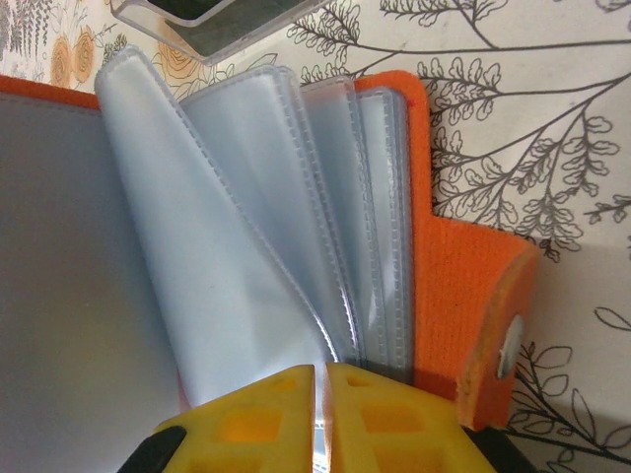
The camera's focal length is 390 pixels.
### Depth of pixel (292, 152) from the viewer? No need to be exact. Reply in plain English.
The depth of pixel (292, 152) is 82 millimetres.

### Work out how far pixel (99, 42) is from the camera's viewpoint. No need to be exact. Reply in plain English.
From the look of it, pixel (99, 42) is 195 millimetres from the camera.

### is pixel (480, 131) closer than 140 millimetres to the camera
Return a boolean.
true

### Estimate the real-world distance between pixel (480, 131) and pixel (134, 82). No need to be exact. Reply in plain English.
The straight-line distance between pixel (480, 131) and pixel (134, 82) is 75 millimetres.

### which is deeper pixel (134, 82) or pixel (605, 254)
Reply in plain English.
In terms of distance to the camera, between pixel (134, 82) and pixel (605, 254) the larger belongs to pixel (134, 82).

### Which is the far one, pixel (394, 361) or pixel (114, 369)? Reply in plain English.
Of the pair pixel (394, 361) and pixel (114, 369), the one farther out is pixel (114, 369).

